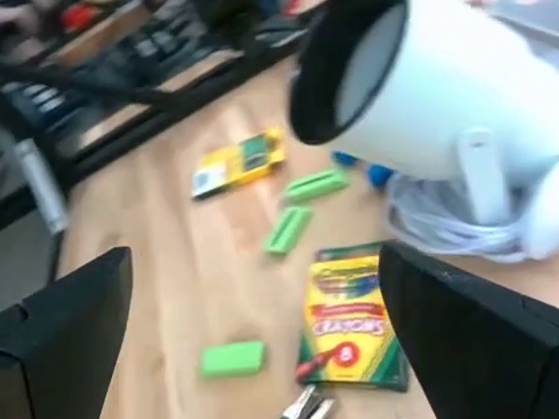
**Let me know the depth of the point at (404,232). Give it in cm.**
Seen from the camera, the point at (404,232) lies at a depth of 34.2 centimeters.

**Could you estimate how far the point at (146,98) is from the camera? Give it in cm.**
In this image, the depth of the point at (146,98) is roughly 63.1 centimeters.

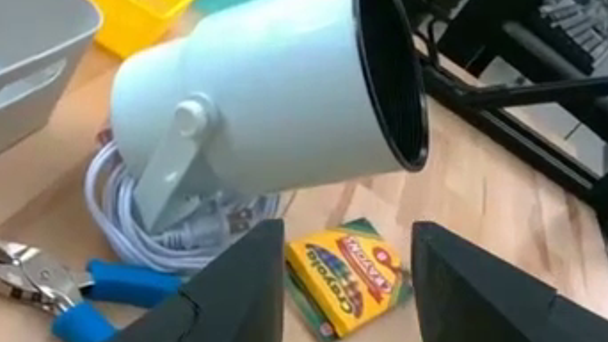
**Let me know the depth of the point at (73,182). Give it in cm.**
Seen from the camera, the point at (73,182) lies at a depth of 36.0 centimeters.

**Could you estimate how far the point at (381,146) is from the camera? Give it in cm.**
In this image, the depth of the point at (381,146) is roughly 27.4 centimeters.

